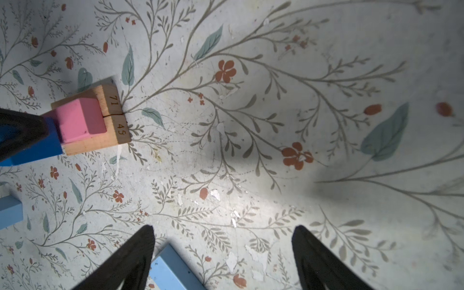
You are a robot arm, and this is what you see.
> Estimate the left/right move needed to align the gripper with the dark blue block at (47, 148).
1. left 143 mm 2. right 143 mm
1
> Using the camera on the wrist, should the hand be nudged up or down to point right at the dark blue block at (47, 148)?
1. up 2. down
1
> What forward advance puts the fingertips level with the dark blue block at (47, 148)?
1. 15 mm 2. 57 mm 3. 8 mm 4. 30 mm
2
